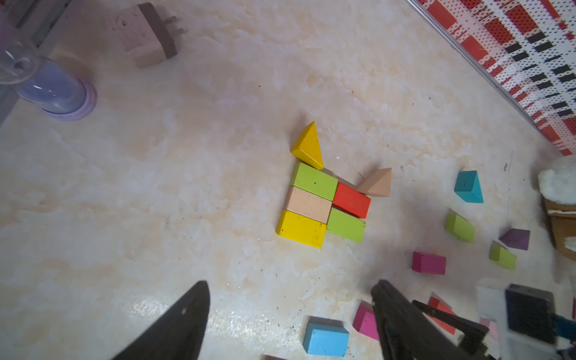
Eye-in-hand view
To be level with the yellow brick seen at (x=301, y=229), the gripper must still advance 13.7 centimetres.
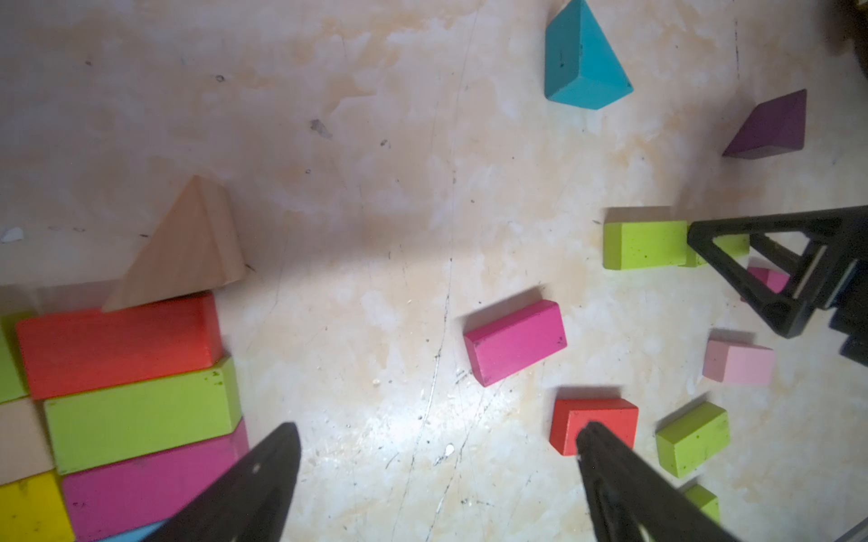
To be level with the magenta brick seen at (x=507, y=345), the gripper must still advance 7.7 centimetres.
